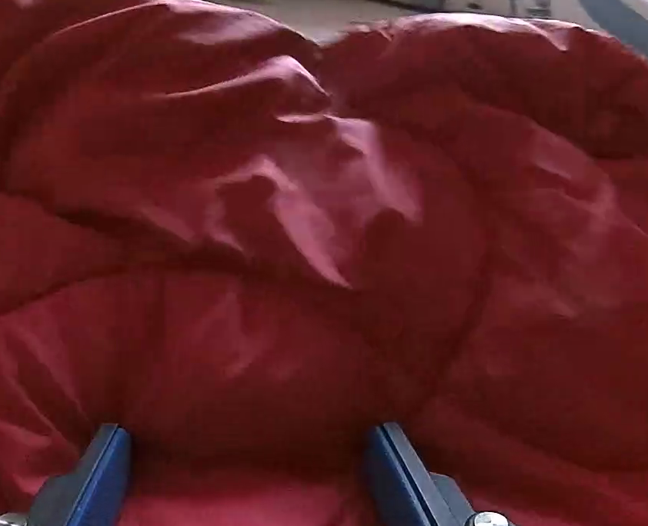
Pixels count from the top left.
Where along the depth axis is point (216,463), counting from the camera?
Answer:
11.2 centimetres
what depth is the dark red quilted garment at (316,214) at
Answer:
12.3 centimetres
Depth of point (279,357) from the viewer?
Answer:
11.1 centimetres
